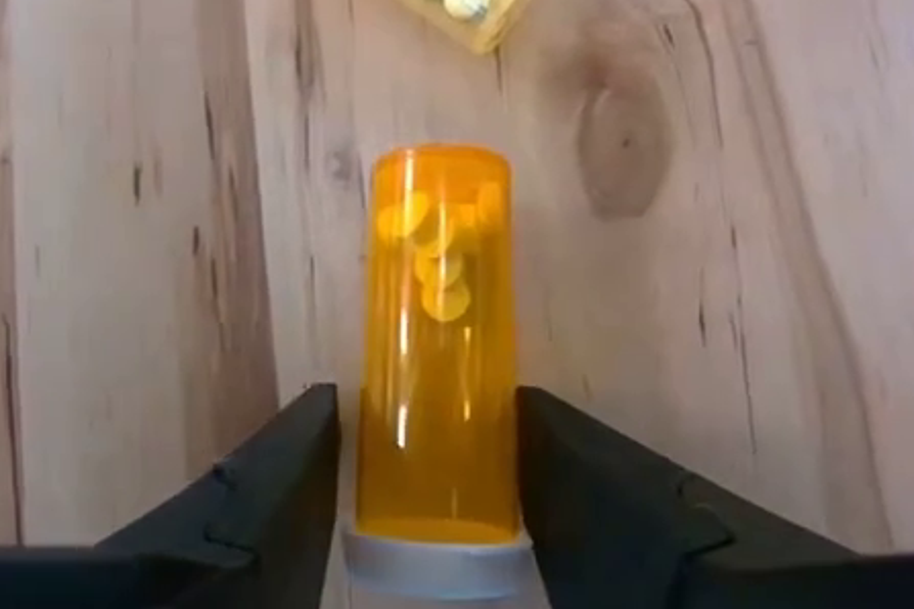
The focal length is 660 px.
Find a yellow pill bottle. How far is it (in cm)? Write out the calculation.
Location: (438, 542)
Endpoints: (436, 146), (436, 595)
Apparent size = 595 - 146 = 449 px
Physical size ≈ 6.6 cm
Distance from the camera = focal length × physical size / apparent size = 660 × 6.6 / 449 = 9.7 cm
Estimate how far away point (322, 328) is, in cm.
11.6
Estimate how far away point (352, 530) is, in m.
0.101
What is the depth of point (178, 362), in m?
0.116
